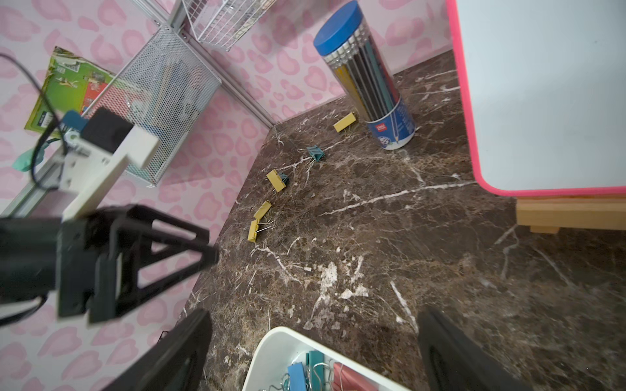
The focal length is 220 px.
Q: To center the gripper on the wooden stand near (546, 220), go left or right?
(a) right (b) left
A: a
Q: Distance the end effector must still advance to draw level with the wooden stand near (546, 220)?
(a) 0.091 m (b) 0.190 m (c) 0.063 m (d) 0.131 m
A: a
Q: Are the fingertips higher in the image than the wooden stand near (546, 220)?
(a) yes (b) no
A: b
